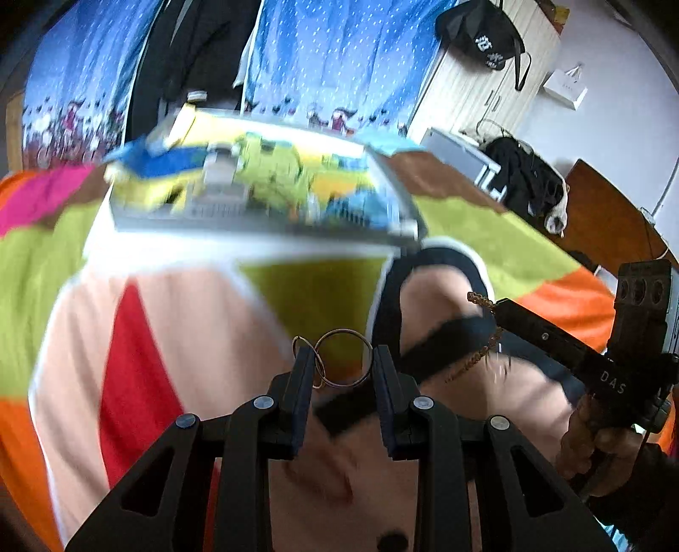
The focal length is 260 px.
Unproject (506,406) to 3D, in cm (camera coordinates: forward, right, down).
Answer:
(26.3, 21.6, 15.8)

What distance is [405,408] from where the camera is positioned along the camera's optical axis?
76mm

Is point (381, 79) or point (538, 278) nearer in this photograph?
point (538, 278)

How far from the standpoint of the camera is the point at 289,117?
2.516 feet

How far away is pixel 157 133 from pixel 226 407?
1.114 ft

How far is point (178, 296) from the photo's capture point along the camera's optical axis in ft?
0.608

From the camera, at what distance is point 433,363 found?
268mm

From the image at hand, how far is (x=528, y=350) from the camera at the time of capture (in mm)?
316

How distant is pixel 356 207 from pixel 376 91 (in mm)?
754

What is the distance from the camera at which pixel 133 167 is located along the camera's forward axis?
18.5 cm

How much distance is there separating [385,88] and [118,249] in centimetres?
92.9

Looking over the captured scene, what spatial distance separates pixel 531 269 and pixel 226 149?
56.3 centimetres

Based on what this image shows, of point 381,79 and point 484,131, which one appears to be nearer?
point 381,79

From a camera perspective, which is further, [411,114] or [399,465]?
[411,114]

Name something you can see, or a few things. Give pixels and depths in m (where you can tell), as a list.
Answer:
- white cabinet (480,85): 0.792 m
- bright cartoon-print blanket (487,237): 0.410 m
- blurred colourful box (262,190): 0.278 m
- chain (478,358)

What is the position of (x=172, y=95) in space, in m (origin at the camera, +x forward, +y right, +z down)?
(0.562, -0.574, -0.646)

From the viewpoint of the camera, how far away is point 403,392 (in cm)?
8.4

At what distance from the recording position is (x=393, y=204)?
11.35 inches
